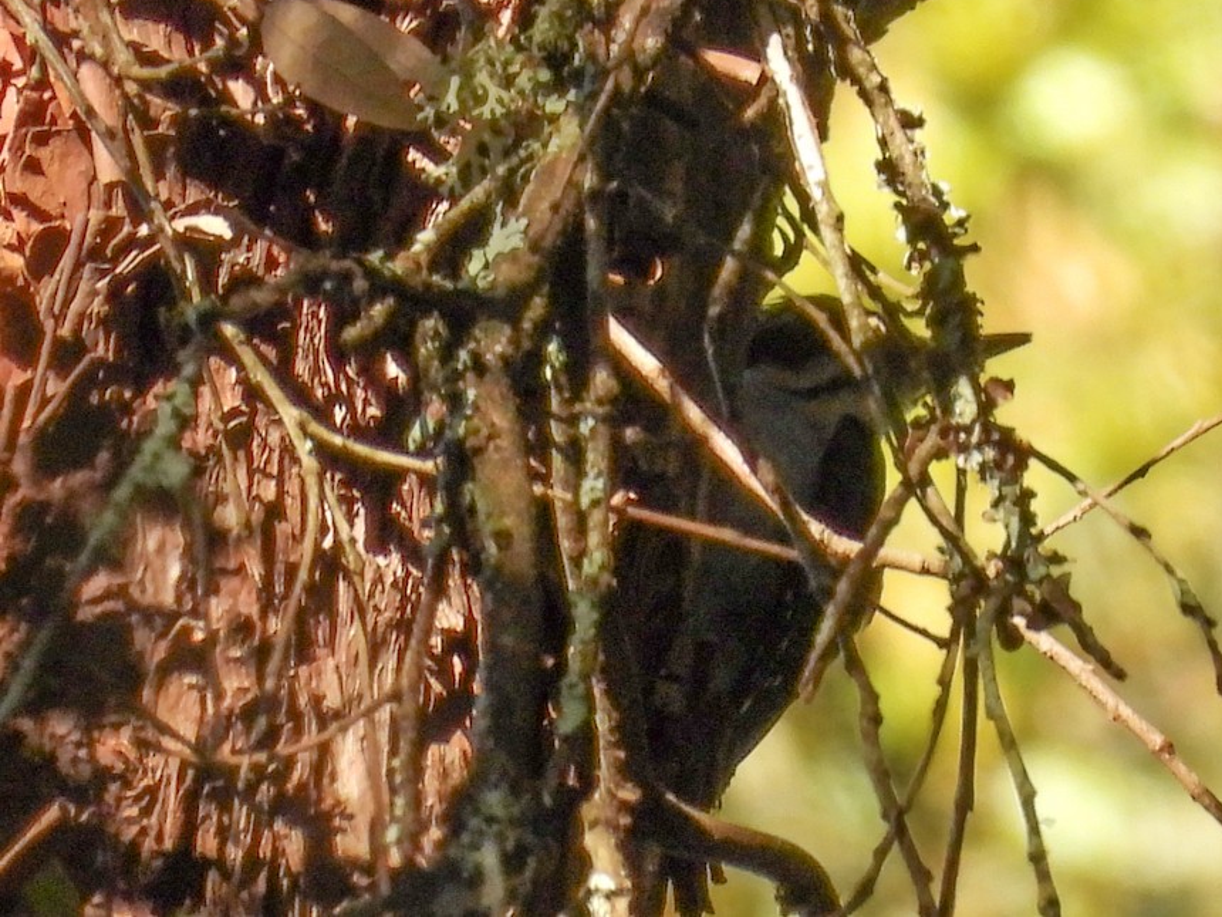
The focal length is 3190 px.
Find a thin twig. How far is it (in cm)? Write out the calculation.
Position in the image: (735, 457)
Endpoints: (608, 330), (944, 573)
Span in the image = √((944 - 608)² + (573 - 330)²) = 415 px
Physical span ≈ 11.4 cm
Distance = focal length × physical span / span in the image = 3190 × 11.4 / 415 = 87.6 cm
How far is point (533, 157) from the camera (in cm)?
84.1
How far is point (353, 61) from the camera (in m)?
0.873
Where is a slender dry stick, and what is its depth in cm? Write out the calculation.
Position in the image: (812, 172)
Endpoints: (760, 4), (867, 349)
Span in the image = √((867 - 760)² + (349 - 4)²) = 361 px
Physical span ≈ 9.4 cm
Distance = focal length × physical span / span in the image = 3190 × 9.4 / 361 = 83.1 cm
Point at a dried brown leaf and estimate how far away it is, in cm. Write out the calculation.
Position in the image: (348, 59)
Endpoints: (262, 16), (429, 88)
Span in the image = √((429 - 262)² + (88 - 16)²) = 182 px
Physical span ≈ 5.0 cm
Distance = focal length × physical span / span in the image = 3190 × 5.0 / 182 = 87.6 cm
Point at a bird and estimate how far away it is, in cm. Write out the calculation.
Position in the image: (753, 586)
Endpoints: (699, 805), (836, 303)
Span in the image = √((836 - 699)² + (805 - 303)²) = 520 px
Physical span ≈ 17.6 cm
Distance = focal length × physical span / span in the image = 3190 × 17.6 / 520 = 108.0 cm
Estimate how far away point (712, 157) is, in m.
1.005
